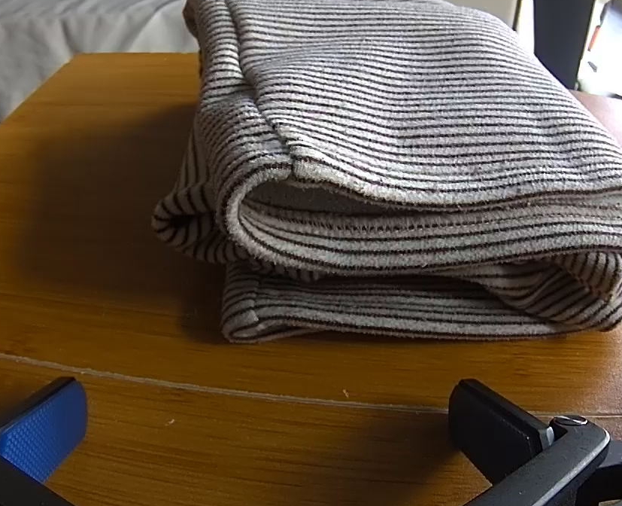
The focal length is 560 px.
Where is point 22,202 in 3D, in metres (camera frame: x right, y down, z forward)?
(-0.126, -0.022, 0.225)

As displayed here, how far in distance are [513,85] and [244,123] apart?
10.8 cm

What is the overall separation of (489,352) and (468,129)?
7.2 centimetres

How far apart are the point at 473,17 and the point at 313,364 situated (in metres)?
0.163

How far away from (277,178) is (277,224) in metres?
0.016

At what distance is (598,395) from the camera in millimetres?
163

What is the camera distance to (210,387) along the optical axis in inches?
6.30

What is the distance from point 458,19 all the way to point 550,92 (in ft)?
0.171

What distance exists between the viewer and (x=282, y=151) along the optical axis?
0.427 ft

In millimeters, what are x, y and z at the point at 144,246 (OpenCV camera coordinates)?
(-63, -2, 207)

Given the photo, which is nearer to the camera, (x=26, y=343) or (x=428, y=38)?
(x=26, y=343)

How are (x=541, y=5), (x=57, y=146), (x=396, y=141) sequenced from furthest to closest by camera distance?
1. (x=541, y=5)
2. (x=57, y=146)
3. (x=396, y=141)

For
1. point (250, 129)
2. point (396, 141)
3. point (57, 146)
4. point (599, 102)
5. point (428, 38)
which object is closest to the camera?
point (250, 129)

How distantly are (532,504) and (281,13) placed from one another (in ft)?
0.601

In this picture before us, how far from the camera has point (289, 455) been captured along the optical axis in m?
0.145

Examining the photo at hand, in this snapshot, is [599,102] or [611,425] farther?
[599,102]

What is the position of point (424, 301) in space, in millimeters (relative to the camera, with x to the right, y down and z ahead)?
(35, 15, 173)

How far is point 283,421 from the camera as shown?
0.502ft

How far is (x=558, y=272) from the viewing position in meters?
0.167

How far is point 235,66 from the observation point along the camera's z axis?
0.173m

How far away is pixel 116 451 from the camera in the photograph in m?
0.140

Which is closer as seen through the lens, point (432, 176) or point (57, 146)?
point (432, 176)

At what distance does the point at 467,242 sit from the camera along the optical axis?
153 mm
